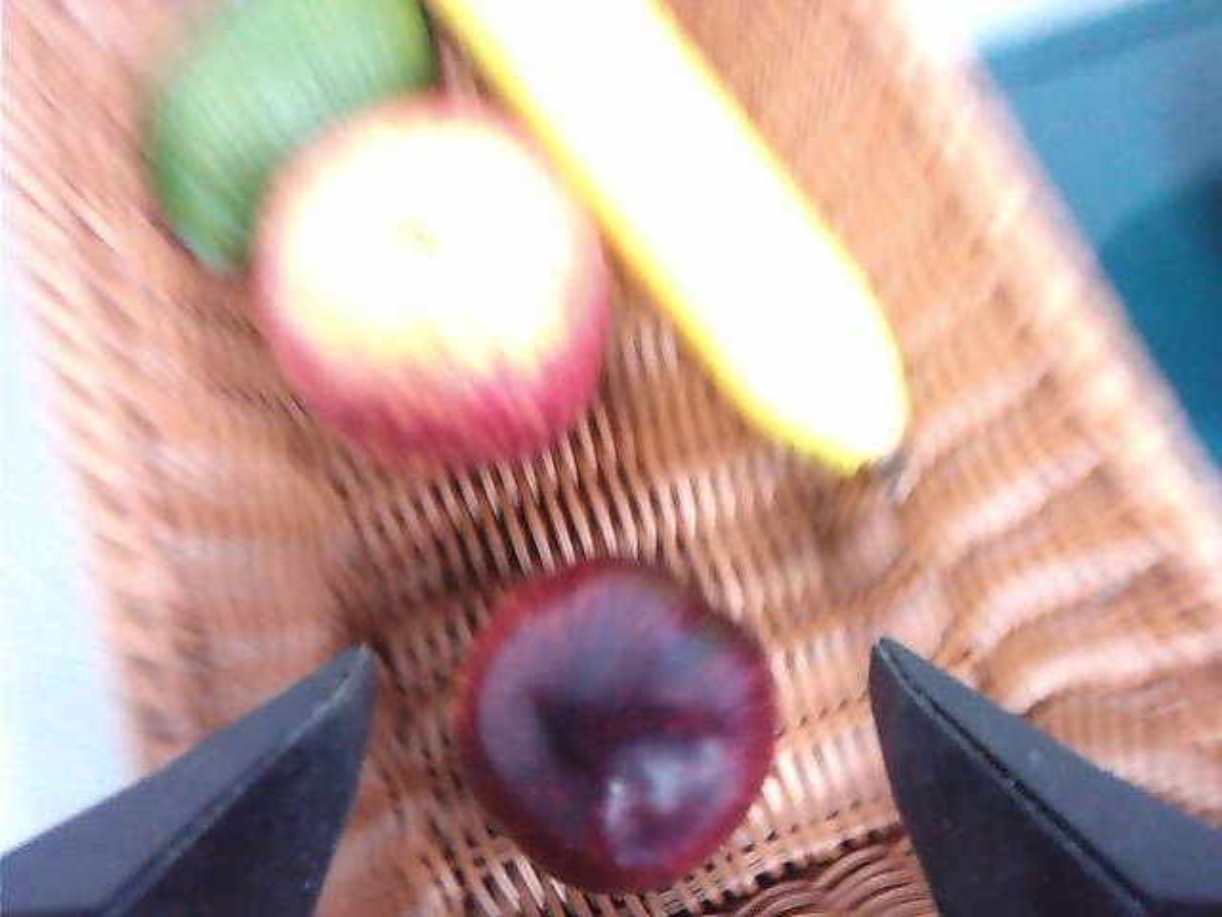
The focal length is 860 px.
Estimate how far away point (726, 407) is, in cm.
22.4
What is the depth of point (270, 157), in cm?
19.1
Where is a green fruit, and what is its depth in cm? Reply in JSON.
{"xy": [270, 71], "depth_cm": 19.1}
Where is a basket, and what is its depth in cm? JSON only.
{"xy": [1037, 549], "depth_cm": 18.3}
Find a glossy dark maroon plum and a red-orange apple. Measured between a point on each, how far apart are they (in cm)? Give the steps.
Glossy dark maroon plum: at (617, 711), depth ~ 14.6 cm
Red-orange apple: at (434, 287), depth ~ 16.0 cm
Offset in the image plane ~ 8.2 cm
Depth offset = 16.0 - 14.6 = 1.4 cm
Total distance = sqrt(offset in the image plane**2 + depth offset**2) = sqrt(8.2**2 + 1.4**2) = 8.3 cm
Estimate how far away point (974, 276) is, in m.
0.183
